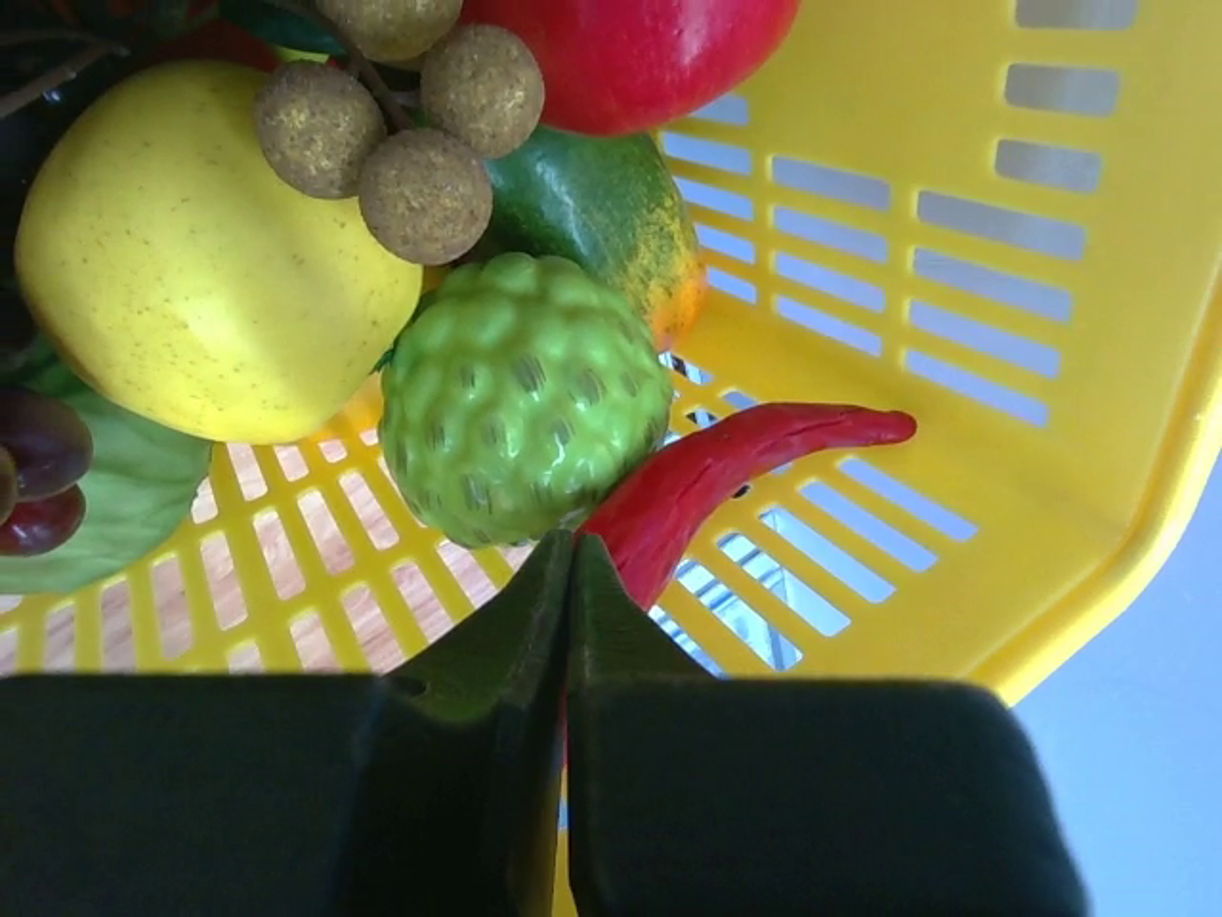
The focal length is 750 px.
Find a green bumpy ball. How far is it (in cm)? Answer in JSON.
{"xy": [524, 377], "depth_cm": 16.8}
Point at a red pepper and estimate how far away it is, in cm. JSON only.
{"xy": [646, 524], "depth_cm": 17.2}
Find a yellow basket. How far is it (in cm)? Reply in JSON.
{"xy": [957, 201], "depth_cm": 18.1}
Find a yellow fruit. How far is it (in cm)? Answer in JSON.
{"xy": [226, 304], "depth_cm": 13.9}
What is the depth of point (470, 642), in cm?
8.9
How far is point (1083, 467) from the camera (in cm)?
18.7
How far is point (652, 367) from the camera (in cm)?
19.1
